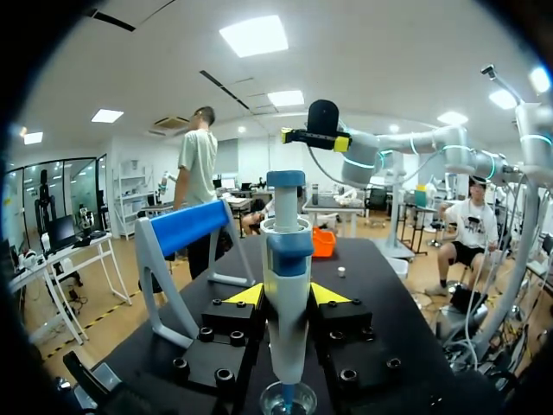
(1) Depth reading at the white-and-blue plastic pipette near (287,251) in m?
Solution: 0.08 m
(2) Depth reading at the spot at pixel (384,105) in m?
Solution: 2.83 m
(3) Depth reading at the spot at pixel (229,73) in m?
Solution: 1.89 m
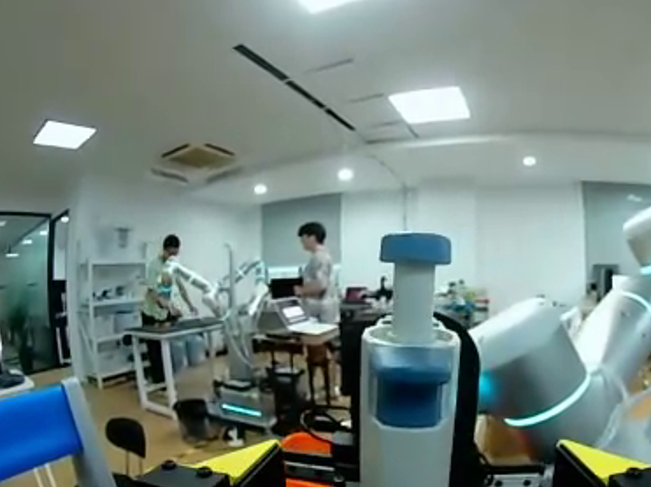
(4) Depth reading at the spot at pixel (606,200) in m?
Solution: 4.17 m
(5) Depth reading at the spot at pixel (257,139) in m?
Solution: 3.86 m
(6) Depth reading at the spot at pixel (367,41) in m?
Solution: 2.16 m
